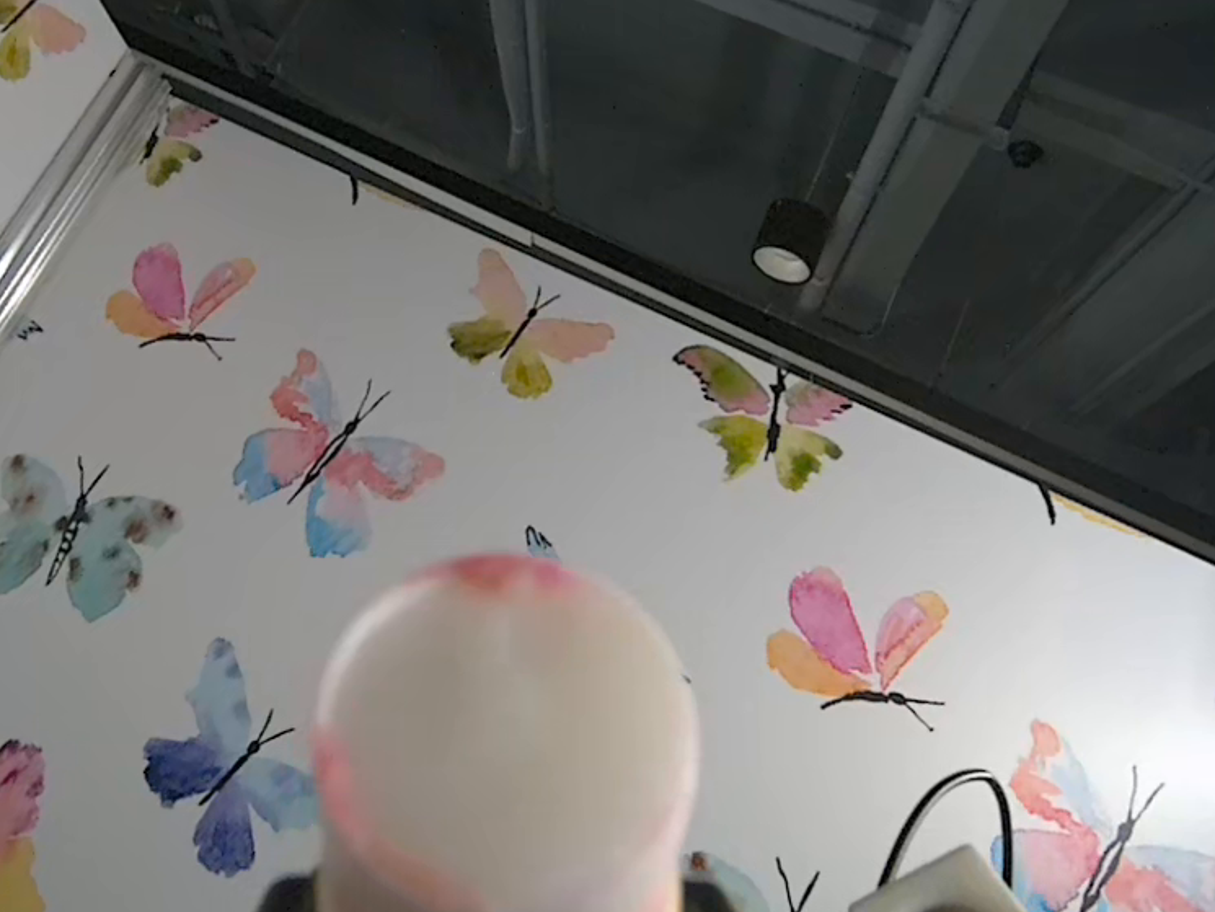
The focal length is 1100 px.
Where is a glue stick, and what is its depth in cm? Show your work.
Location: (506, 708)
Edges: (317, 908), (679, 908)
Size in pixels = 679 - 317 = 362 px
True size ≈ 2.2 cm
Distance from the camera = focal length × true size / size in pixels = 1100 × 2.2 / 362 = 6.7 cm
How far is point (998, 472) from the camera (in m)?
0.747
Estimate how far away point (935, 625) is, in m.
0.713
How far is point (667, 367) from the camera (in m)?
0.788
